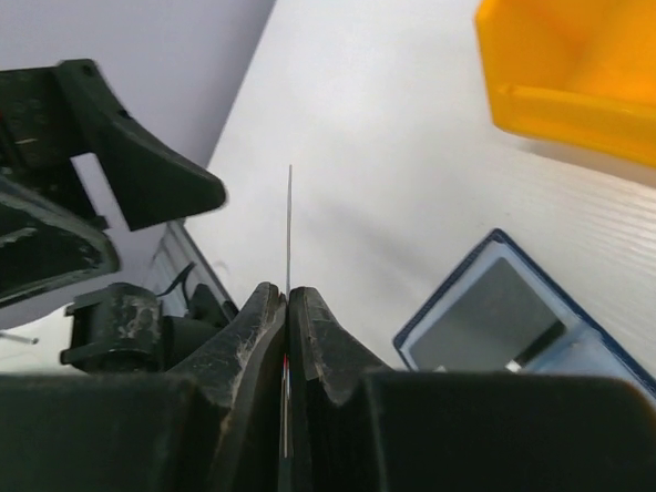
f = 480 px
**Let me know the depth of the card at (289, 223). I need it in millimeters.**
462 mm.

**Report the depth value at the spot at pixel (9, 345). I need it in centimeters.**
About 42.2 cm.

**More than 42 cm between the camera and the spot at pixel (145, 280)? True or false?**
true

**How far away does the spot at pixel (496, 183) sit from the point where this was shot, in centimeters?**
29.7 cm or so.

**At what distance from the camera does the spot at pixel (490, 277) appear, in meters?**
Its depth is about 0.280 m.

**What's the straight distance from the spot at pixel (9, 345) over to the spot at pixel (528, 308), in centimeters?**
About 43.6 cm.

